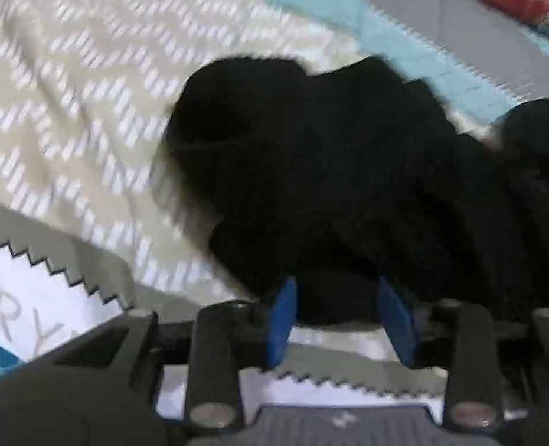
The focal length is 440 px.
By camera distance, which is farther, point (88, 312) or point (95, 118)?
point (95, 118)

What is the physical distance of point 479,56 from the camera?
0.453 metres

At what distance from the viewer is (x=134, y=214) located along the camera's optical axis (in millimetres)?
199

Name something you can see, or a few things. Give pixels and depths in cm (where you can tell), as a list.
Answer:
- patterned bedspread (7,23): 20.8 cm
- black pants (391,188)

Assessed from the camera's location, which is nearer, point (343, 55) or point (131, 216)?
point (131, 216)

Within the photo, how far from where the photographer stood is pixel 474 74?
1.395 feet

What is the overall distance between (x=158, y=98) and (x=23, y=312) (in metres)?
0.137

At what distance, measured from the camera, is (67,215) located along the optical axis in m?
0.181

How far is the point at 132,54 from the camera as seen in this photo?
0.787ft

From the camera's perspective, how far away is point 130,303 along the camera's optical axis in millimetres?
178

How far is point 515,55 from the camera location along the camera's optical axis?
1.672 feet

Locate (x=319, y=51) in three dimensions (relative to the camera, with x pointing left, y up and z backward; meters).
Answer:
(-0.033, 0.134, -0.323)

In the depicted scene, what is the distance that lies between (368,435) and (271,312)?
0.167ft

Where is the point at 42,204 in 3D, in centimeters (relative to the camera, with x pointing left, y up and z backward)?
(10.5, 0.6, -17.9)

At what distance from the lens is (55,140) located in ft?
0.636

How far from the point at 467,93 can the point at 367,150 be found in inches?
10.81

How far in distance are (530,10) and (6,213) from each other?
0.726 meters

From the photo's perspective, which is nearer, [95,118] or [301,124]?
[301,124]
